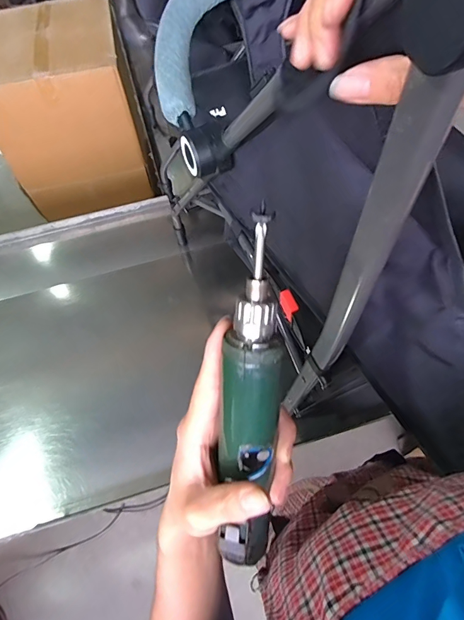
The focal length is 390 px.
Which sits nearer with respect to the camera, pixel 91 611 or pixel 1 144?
pixel 91 611

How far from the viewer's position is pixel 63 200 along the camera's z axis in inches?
74.57

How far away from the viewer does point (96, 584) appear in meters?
1.282

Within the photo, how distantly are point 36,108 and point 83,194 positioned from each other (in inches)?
17.03

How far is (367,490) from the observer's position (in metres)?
0.350

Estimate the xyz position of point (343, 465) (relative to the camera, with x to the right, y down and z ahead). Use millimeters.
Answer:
(354, 489, 1224)

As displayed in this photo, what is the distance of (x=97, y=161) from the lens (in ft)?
5.873

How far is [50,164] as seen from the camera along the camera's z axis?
1739 millimetres

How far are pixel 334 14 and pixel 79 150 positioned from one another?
71.09 inches

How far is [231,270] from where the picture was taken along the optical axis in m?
1.137

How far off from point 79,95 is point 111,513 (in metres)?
1.571

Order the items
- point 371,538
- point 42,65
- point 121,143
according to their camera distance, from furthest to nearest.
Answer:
point 121,143 > point 42,65 > point 371,538

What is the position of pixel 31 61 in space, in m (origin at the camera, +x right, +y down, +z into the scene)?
(-0.805, -0.998, 1.557)

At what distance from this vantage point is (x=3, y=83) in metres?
1.460

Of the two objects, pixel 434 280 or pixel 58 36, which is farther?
pixel 58 36

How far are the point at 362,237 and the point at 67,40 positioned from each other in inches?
73.80

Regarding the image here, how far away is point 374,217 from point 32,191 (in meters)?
1.959

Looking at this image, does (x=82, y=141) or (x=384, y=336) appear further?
(x=82, y=141)

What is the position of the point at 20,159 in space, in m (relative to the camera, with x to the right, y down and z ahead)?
(-0.934, -0.664, 1.710)

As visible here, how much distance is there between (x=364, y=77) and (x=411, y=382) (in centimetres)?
26.1

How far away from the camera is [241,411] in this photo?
0.244 metres

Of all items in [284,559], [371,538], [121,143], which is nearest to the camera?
[371,538]

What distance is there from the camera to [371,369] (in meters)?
0.386
